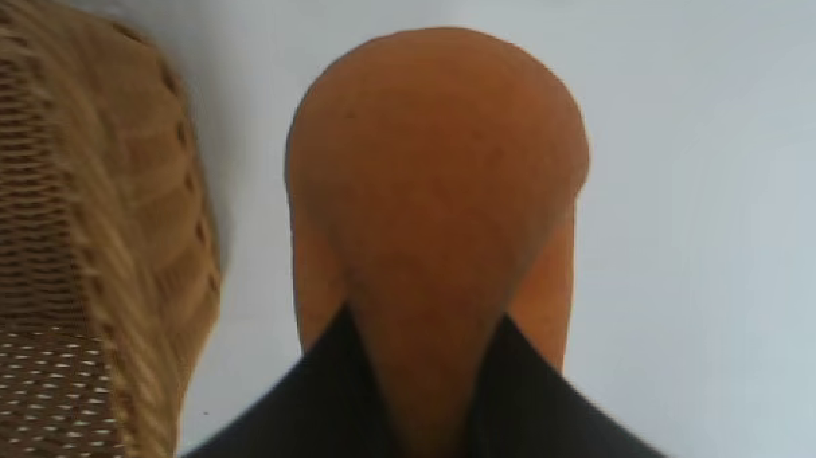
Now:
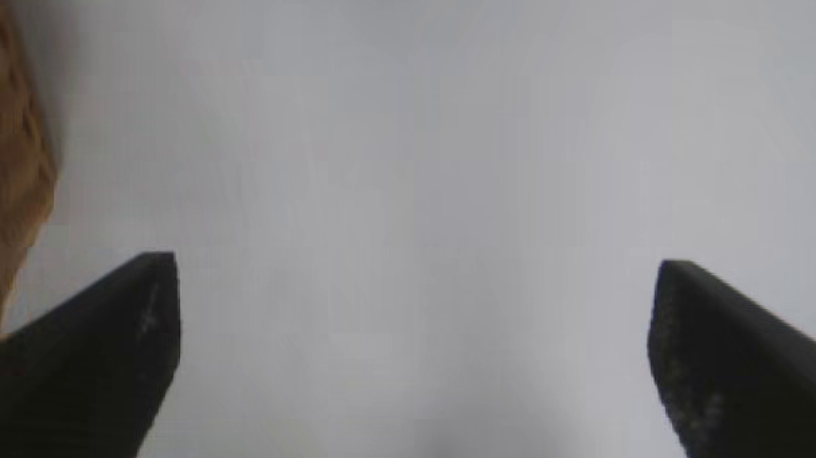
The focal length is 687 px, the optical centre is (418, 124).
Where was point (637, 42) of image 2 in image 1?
out of view
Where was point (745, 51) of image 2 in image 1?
out of view
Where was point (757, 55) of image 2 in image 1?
out of view
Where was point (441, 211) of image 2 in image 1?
[639, 306]
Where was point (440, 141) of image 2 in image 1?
[642, 227]
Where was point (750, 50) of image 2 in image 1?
out of view
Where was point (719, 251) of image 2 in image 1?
out of view
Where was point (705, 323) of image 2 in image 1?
on the gripper
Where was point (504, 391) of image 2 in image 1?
out of view
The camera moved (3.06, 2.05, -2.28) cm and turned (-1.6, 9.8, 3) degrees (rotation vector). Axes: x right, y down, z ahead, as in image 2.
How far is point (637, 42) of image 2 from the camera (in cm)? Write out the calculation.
Same point in image 1: out of view, so can't triangulate
Estimated depth ~ 27.8 cm
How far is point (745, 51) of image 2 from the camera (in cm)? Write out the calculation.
Same point in image 1: out of view, so can't triangulate
Estimated depth ~ 27.8 cm
